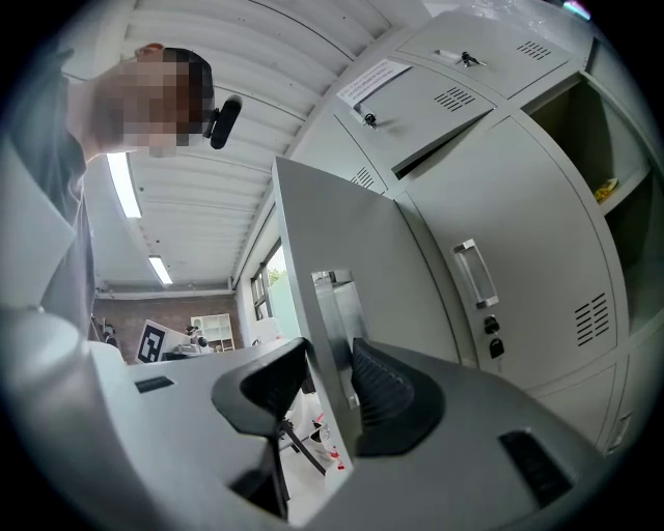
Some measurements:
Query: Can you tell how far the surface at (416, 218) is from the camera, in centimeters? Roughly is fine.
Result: 27 cm.
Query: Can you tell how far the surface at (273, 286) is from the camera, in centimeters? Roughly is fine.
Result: 276 cm.
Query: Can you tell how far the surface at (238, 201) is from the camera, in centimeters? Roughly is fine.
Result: 190 cm.
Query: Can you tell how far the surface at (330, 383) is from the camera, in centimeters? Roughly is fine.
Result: 9 cm.
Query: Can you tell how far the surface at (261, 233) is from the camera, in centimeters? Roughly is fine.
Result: 230 cm.
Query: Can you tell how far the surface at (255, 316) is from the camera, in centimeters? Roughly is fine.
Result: 341 cm.
